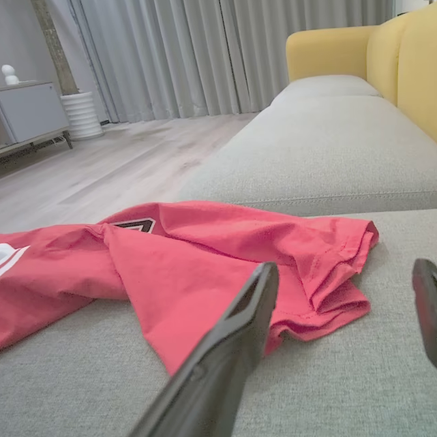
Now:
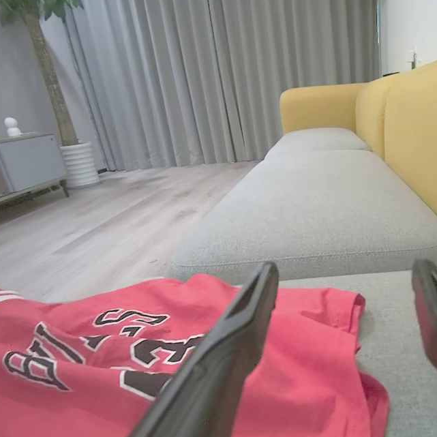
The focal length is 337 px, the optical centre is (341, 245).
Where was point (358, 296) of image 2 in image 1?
[372, 225]
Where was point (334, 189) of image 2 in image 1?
[344, 131]
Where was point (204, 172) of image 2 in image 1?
[208, 124]
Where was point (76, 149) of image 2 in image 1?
[76, 99]
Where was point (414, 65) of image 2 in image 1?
[431, 1]
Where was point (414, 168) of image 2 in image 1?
[429, 111]
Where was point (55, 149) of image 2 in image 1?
[55, 98]
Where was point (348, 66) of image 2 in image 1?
[359, 9]
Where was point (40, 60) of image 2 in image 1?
[34, 2]
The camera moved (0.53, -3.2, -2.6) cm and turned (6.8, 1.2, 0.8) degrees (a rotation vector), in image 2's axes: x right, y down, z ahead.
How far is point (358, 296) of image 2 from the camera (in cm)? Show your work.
Match in image 1: (372, 225)
Lens distortion: small
Without the rotation = (372, 225) rotated by (-6.8, -1.2, -0.8) degrees = (365, 265)
Parallax in y = 265 − 296 = -31 px
Pixels from centre = 265 − 245 = 20 px
Depth = (focal length × move down − pixels from centre × move ahead) ÷ parallax = (337 × (-3.2) − 20 × (-2.6)) ÷ (-31) = (-1078.4 − (-52)) ÷ (-31) = -1026.4 ÷ (-31) = 33.1 cm
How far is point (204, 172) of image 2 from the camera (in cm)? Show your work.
Match in image 1: (208, 124)
Lens distortion: small
Without the rotation = (208, 124) rotated by (-6.8, -1.2, -0.8) degrees = (203, 169)
Parallax in y = 169 − 172 = -3 px, too small to triangulate
Depth by eye ≈ 307.8 cm
